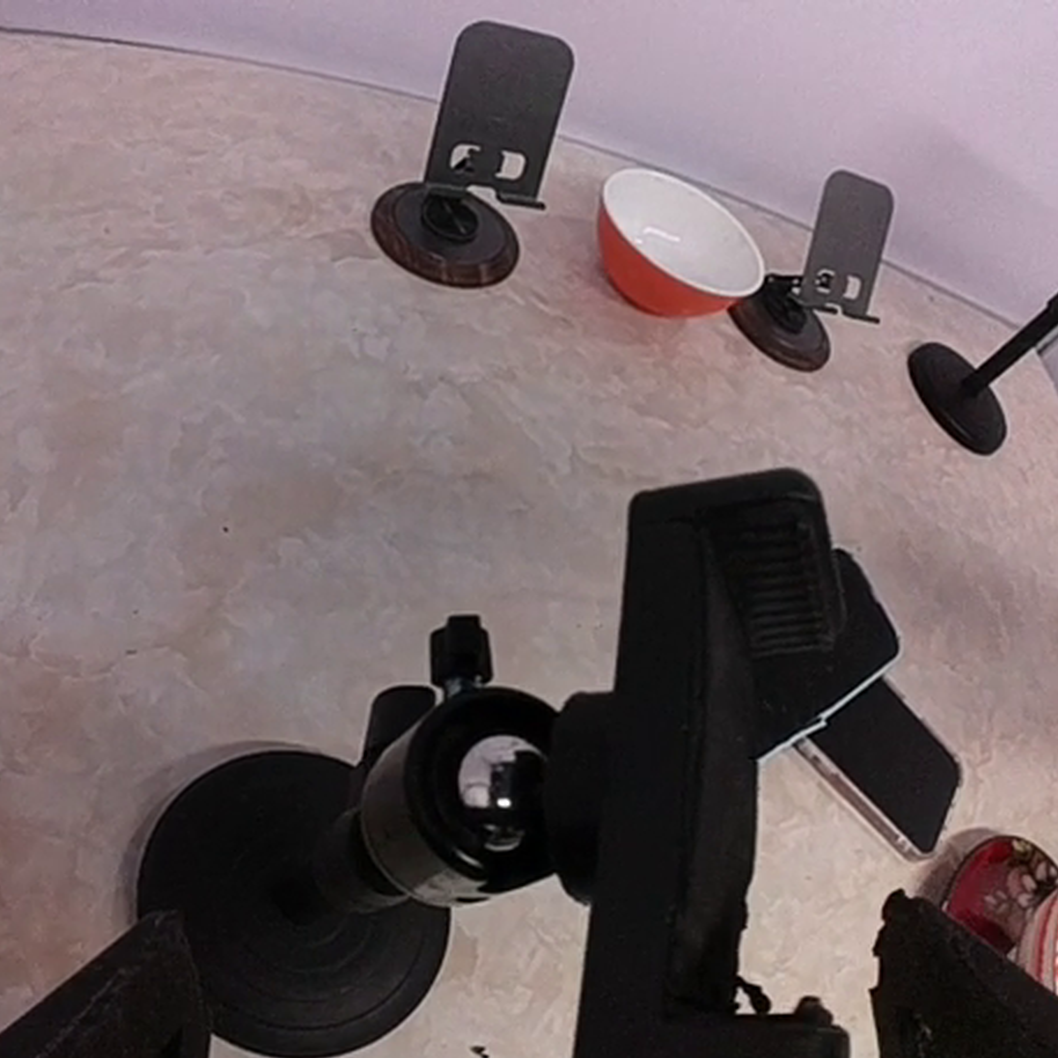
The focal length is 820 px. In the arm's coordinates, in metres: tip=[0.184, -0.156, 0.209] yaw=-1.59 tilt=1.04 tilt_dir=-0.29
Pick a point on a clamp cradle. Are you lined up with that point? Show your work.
Clamp cradle: at (711, 790)
Where the gripper would land, going straight down: (538, 961)
Offset right in the image ≈ 0.009 m
Offset up in the image ≈ 0.016 m
Image right, in the arm's axes = (cos(yaw), sin(yaw)) = (cos(-1.59), sin(-1.59)) = (-0.019, -1.000)
Image up, in the arm's axes = (-sin(yaw), cos(yaw)) = (1.000, -0.019)
Move = offset right × image right + offset up × image up = 0.009 × (-0.019, -1.000) + 0.016 × (1.000, -0.019) = (0.016, -0.009) m
Target = tip + move = (0.184, -0.156) + (0.016, -0.009) = (0.200, -0.165) m
Length of the move = √(0.016² + (-0.009)²) = 0.018 m
Lined up (within 0.02 m)? 0.018 < 0.02, so yes
